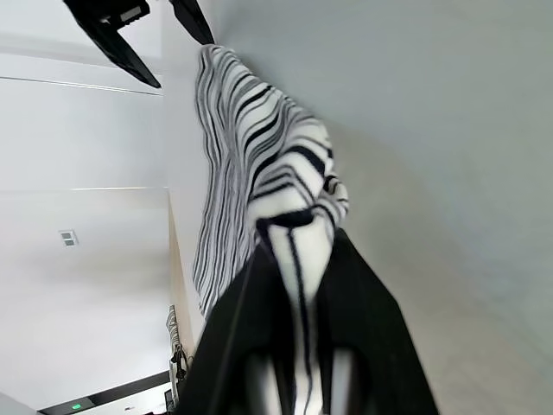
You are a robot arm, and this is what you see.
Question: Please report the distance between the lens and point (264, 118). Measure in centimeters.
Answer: 13.9 cm

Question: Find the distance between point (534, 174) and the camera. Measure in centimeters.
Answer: 7.1 cm

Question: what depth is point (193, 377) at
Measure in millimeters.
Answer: 53 mm

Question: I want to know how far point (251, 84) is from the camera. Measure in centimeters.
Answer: 14.9 cm

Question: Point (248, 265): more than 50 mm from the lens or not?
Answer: yes

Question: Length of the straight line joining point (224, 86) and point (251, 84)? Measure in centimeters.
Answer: 3.1 cm

